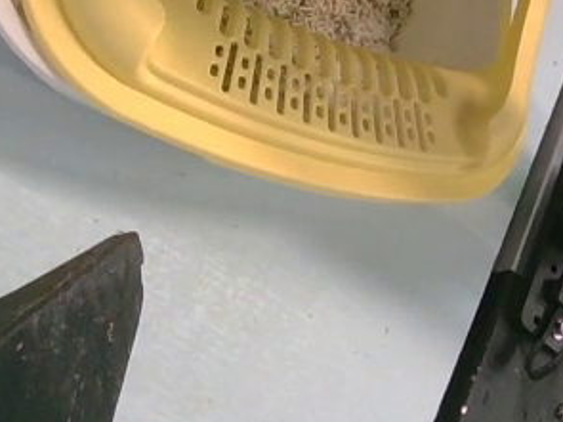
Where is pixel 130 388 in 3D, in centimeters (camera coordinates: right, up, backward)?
(-7.0, -8.3, -37.0)

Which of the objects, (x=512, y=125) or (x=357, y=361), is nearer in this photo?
(x=512, y=125)

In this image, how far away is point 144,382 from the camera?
37.4cm

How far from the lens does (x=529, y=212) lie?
50.4 centimetres

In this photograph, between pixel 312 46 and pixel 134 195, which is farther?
pixel 134 195

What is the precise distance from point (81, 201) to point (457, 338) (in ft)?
0.793

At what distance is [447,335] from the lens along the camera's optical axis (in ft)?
1.515

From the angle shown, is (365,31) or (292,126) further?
(365,31)

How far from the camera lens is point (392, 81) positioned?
1.183 ft

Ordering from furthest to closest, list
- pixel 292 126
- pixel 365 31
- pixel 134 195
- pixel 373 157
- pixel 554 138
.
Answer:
pixel 554 138, pixel 365 31, pixel 134 195, pixel 373 157, pixel 292 126

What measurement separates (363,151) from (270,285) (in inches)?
4.15

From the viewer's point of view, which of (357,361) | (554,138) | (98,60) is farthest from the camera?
(554,138)

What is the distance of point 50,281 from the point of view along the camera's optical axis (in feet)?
0.382

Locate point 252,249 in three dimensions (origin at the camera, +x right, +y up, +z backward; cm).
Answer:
(-1.4, -2.0, -40.8)

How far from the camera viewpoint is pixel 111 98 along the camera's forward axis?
11.67 inches

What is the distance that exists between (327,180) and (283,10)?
0.450 feet

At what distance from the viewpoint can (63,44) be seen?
29.0 cm

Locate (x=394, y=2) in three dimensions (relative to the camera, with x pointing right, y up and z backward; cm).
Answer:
(7.3, 13.5, -47.1)

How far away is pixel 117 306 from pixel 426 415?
346 mm

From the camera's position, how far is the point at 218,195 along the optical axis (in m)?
0.403

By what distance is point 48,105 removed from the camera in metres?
0.368

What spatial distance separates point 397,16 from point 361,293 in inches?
7.07
